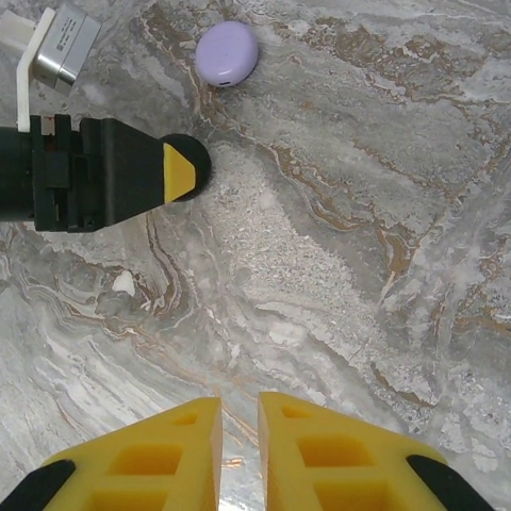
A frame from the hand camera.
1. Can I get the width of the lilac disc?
4.8 centimetres
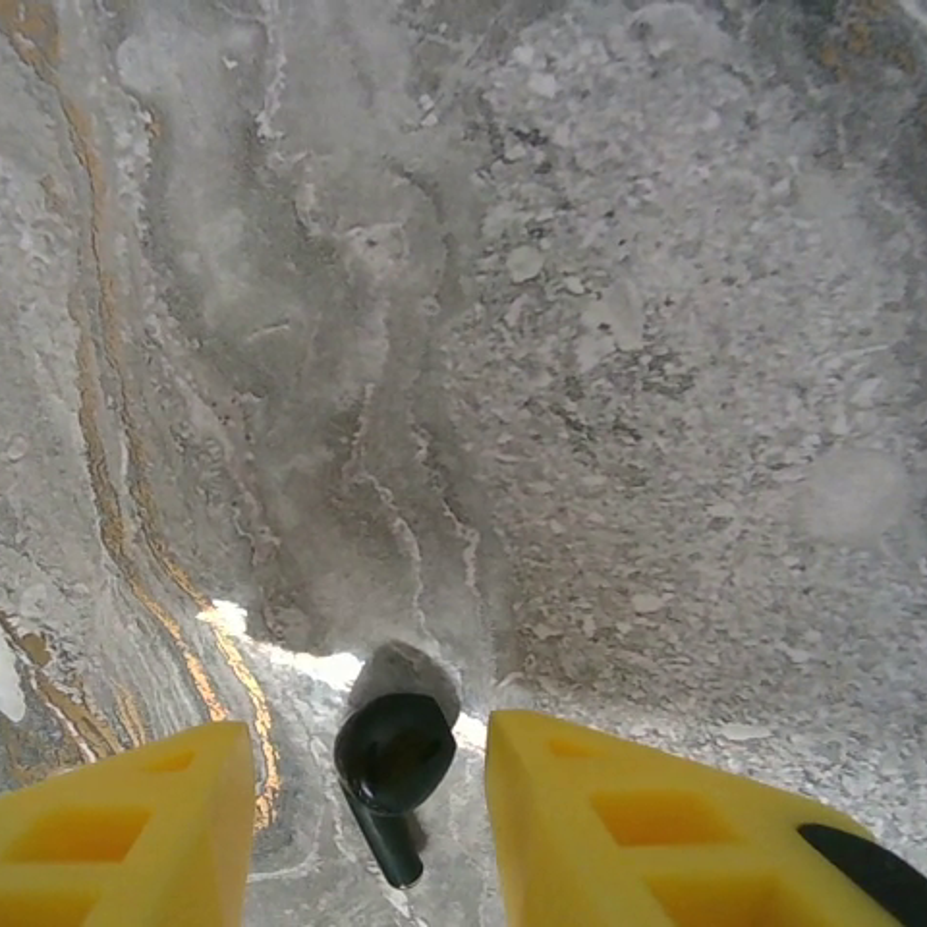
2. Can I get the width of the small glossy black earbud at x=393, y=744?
1.2 centimetres
